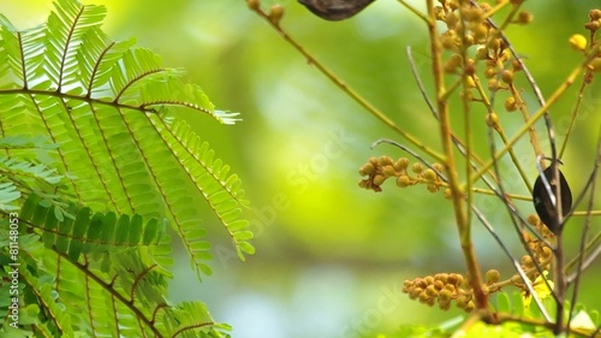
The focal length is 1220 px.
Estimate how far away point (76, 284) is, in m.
1.224
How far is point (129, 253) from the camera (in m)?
1.157
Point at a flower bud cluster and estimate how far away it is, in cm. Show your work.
Pixel: (448, 290)
Edges: (403, 291), (499, 286)
Size in pixels = √((499 − 403)² + (291 − 286)²) = 96 px
Actual size ≈ 7.3 cm
Depth = focal length × actual size ÷ size in pixels = 1220 × 7.3 ÷ 96 = 92.8 cm
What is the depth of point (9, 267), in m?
1.088
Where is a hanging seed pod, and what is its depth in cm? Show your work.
Pixel: (547, 201)
Edges: (551, 165), (553, 232)
Size in pixels = √((553 − 551)² + (232 − 165)²) = 67 px
Actual size ≈ 5.2 cm
Depth = focal length × actual size ÷ size in pixels = 1220 × 5.2 ÷ 67 = 94.7 cm
